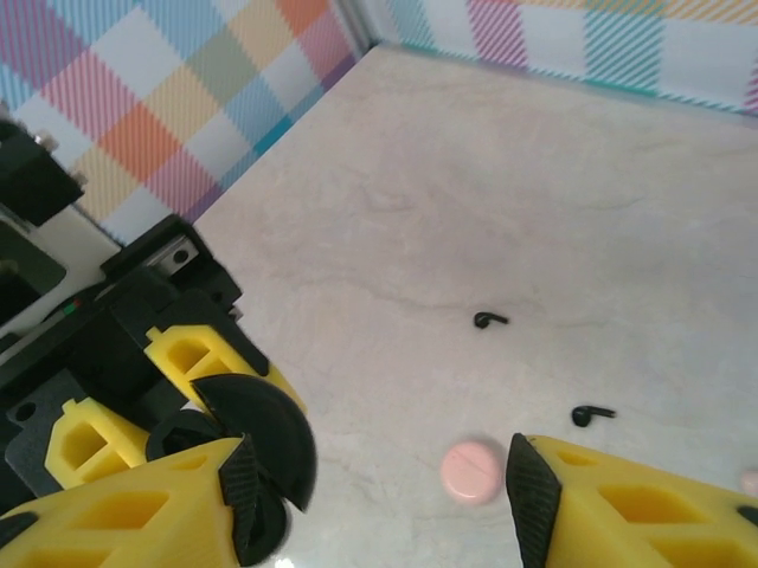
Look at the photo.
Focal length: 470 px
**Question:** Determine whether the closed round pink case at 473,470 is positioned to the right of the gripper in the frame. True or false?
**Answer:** true

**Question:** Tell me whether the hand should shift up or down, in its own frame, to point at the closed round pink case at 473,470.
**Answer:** down

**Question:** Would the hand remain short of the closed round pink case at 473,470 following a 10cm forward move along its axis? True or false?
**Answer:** true

